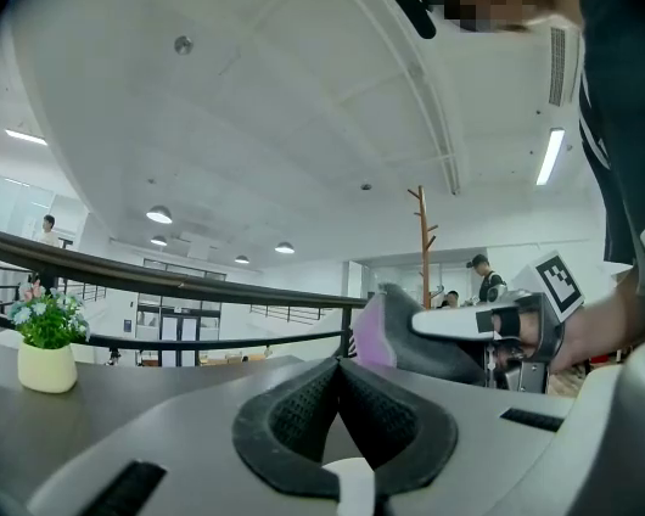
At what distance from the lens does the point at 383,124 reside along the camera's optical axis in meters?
2.46

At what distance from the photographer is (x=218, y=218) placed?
561.9 cm

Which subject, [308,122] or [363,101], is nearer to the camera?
[363,101]

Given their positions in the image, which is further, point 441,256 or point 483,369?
point 441,256

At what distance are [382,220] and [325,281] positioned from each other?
7.909 feet

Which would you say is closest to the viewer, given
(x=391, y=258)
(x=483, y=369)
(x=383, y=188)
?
(x=483, y=369)

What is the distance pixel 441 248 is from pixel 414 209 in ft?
3.68

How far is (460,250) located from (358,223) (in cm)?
261.3

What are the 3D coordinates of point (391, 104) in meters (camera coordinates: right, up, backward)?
(0.919, 2.199, -2.084)

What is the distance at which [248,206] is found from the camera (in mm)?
5085

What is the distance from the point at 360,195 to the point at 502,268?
3.53 metres

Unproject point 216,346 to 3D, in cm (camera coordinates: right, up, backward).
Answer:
(-40.5, -32.4, -60.3)

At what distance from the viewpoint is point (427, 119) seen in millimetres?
1963

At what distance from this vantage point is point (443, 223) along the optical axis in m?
3.50

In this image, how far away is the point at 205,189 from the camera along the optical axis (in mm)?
4260

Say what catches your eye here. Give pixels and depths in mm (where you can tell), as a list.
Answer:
- black railing [130,274]
- wooden coat stand [424,235]: 962 mm

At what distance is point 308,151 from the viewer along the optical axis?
3.26 metres

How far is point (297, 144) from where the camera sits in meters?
3.11
